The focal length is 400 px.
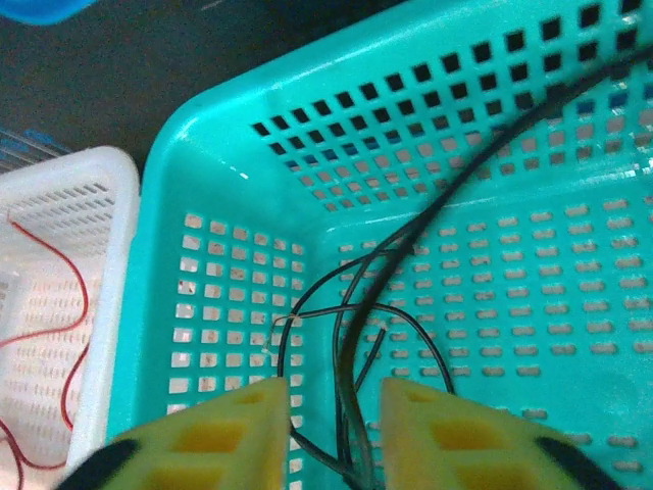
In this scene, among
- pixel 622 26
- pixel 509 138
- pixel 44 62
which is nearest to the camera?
pixel 622 26

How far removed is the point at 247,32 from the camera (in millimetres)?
185

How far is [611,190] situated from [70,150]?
364 millimetres

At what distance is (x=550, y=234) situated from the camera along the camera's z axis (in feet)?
0.615

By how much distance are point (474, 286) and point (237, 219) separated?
124 mm

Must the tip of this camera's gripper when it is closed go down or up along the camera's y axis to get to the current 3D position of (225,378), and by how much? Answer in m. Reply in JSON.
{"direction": "down", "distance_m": 0.025}

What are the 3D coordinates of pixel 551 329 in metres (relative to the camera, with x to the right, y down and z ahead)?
(0.101, 0.036, 0.179)

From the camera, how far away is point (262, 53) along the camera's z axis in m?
0.197

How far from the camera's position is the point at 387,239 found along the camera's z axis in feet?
0.723

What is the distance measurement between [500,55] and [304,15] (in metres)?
0.087

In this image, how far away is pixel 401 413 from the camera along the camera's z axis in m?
0.072

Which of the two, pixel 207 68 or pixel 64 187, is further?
pixel 64 187

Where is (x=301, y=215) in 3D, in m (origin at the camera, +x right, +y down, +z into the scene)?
(-0.015, -0.019, 0.231)

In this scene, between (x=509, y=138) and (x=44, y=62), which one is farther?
(x=44, y=62)

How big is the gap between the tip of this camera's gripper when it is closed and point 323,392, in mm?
133

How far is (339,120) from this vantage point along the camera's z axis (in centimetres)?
17.1

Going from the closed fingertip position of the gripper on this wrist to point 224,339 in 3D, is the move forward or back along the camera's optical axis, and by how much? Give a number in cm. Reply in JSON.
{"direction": "forward", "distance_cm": 9.5}

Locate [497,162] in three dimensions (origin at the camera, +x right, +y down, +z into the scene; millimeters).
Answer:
(79, -40, 186)

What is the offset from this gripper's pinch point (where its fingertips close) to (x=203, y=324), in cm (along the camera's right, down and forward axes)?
(-5.8, -0.1, 8.8)

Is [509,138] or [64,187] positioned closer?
[509,138]

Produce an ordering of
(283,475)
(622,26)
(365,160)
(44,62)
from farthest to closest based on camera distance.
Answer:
(44,62)
(365,160)
(622,26)
(283,475)

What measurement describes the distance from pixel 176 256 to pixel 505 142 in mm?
151

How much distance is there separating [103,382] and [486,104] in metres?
0.193

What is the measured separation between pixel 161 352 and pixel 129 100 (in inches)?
6.56

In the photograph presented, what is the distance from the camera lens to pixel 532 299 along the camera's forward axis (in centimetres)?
18.5

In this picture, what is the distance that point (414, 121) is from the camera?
0.168 meters

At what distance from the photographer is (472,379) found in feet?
0.622
